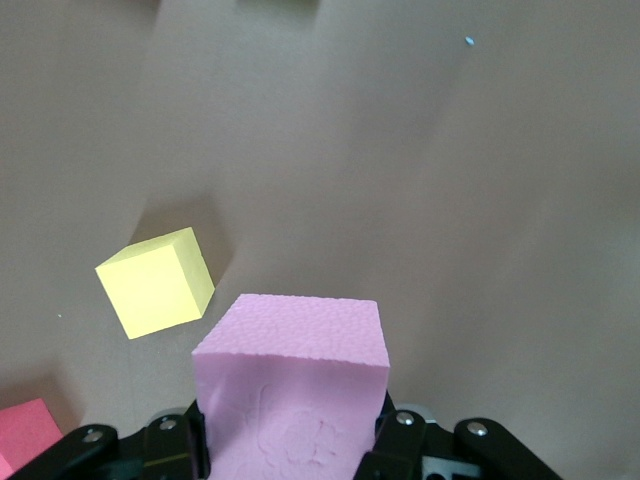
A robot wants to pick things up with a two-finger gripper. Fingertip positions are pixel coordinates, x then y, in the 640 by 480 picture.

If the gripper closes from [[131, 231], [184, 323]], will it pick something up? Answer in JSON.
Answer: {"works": true}

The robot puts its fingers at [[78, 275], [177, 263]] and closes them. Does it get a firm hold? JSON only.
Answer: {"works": false, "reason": "finger_hits_object"}

